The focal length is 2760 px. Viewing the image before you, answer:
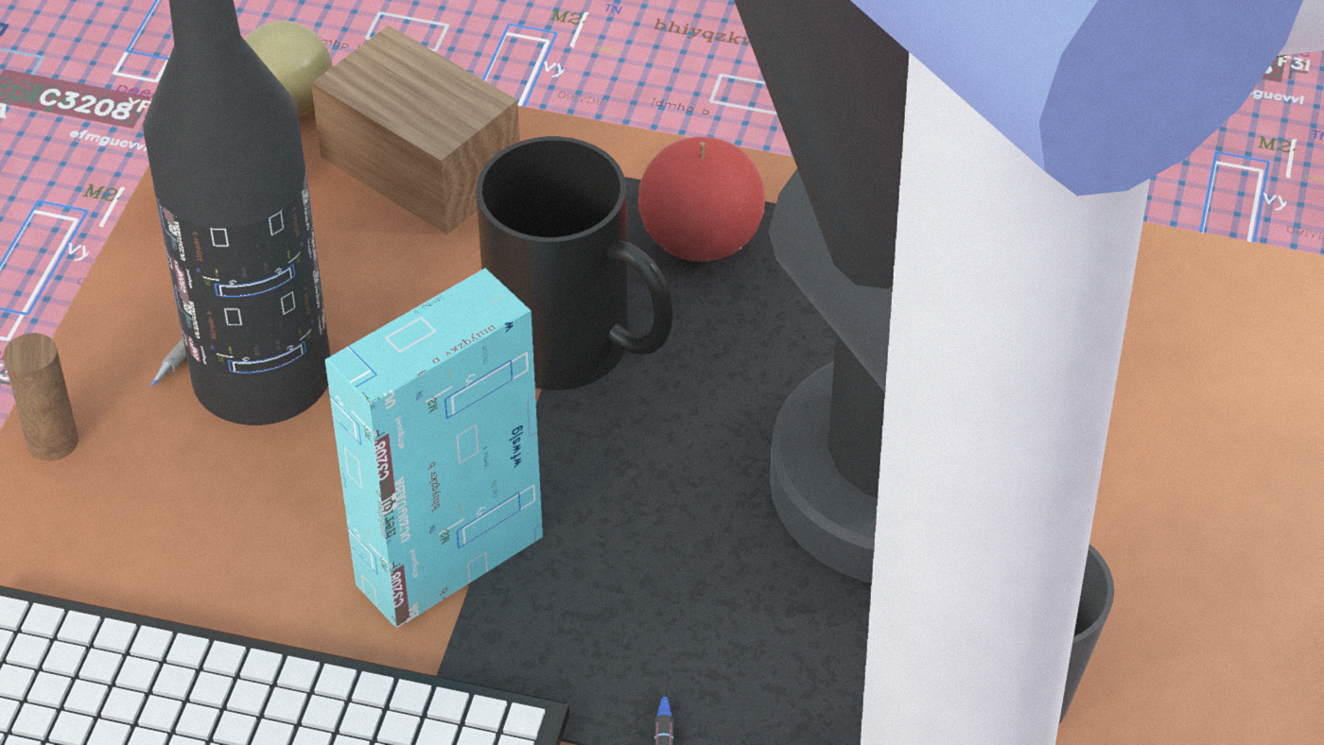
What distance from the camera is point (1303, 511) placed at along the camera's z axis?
1434 mm

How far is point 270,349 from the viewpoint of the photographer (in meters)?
1.431

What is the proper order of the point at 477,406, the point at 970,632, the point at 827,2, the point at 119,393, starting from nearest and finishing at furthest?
the point at 970,632 → the point at 827,2 → the point at 477,406 → the point at 119,393

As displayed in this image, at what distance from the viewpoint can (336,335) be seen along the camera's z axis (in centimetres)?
151.6

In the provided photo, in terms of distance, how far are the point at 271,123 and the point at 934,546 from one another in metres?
0.519

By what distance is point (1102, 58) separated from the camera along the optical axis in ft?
2.397

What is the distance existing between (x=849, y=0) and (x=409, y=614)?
1.439ft

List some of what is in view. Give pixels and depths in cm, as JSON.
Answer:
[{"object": "cylinder", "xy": [41, 396], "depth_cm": 141.8}, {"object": "block", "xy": [412, 126], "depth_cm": 154.1}]

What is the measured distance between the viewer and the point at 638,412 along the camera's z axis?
4.840 ft

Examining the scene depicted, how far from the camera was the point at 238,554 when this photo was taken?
1.415 m

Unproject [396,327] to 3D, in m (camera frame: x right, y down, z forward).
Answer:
(-0.123, -0.021, 1.282)

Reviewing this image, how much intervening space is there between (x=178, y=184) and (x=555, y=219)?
0.232 metres

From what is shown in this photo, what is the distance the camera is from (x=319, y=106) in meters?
1.574

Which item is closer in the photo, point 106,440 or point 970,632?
point 970,632

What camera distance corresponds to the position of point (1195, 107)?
77.6 centimetres

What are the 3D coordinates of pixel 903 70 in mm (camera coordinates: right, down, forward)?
(100, -125, 1141)

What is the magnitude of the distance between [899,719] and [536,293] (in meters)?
0.462

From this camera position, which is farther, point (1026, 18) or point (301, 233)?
point (301, 233)
